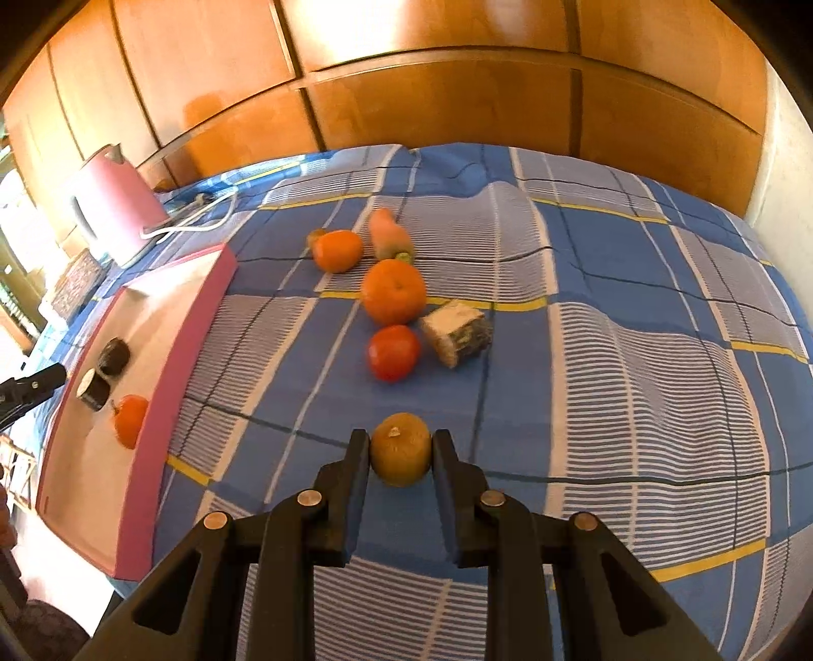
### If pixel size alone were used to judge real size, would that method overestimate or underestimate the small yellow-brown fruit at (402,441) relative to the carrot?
overestimate

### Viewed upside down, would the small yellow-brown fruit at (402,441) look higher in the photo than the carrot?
yes

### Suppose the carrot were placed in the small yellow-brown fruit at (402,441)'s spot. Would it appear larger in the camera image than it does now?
yes

